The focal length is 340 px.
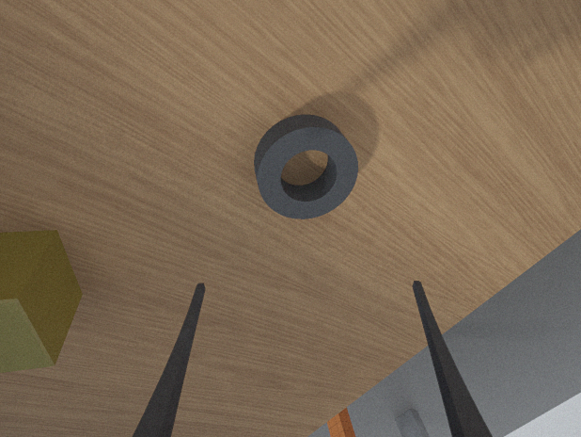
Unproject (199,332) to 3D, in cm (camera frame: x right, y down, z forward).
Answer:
(-7.3, 9.2, 27.5)

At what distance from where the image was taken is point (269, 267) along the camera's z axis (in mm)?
248

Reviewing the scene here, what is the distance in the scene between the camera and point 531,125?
0.717 feet

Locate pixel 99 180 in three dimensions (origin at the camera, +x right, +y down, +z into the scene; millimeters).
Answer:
(-103, -20, 187)

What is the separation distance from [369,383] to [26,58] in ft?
1.314

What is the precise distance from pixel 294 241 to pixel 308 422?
0.288 metres

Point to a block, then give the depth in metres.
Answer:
(16,300), 0.157 metres

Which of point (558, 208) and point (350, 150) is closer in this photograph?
point (350, 150)

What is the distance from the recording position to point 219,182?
0.201 metres

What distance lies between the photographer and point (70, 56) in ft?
0.500

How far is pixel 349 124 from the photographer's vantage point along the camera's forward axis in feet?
0.639

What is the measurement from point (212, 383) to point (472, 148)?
0.296 m

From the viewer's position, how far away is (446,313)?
1.080ft

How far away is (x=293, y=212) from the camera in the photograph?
20.0 centimetres

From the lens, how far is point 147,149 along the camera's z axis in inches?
7.16

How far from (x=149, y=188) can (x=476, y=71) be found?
196 mm

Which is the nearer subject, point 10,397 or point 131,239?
point 131,239
